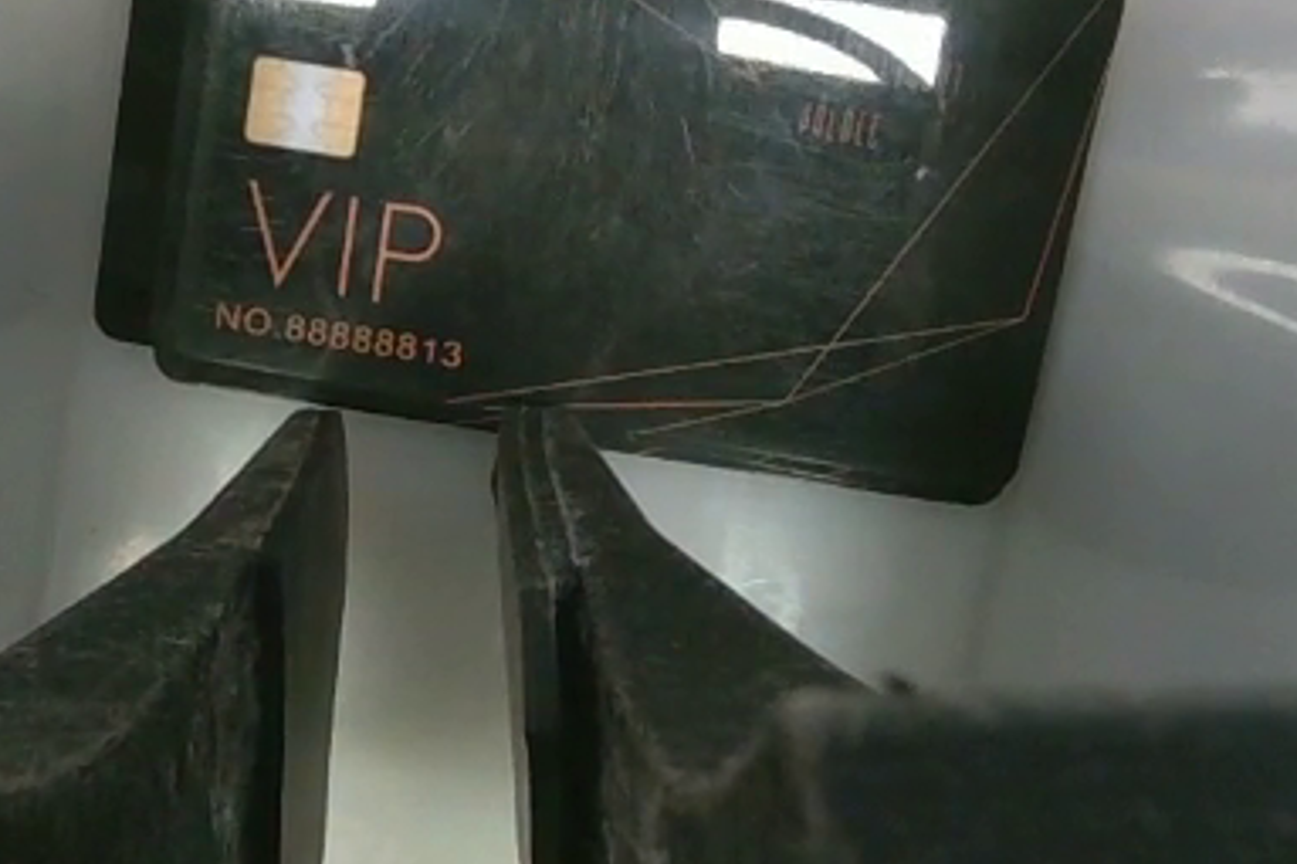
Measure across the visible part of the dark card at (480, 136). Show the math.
Real size ≈ 9.3 cm
Endpoints: (130, 79), (1069, 232)
Size in pixels = √((1069 − 130)² + (232 − 79)²) = 951 px
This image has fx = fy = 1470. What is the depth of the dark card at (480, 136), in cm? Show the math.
Distance from the camera = focal length × real size ÷ size in pixels = 1470 × 9.3 ÷ 951 = 14.4 cm
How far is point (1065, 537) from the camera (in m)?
0.145
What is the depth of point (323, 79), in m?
0.144
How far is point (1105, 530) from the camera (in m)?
0.139
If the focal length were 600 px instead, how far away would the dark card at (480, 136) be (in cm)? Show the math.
Distance from the camera = focal length × real size ÷ size in pixels = 600 × 9.3 ÷ 951 = 5.9 cm
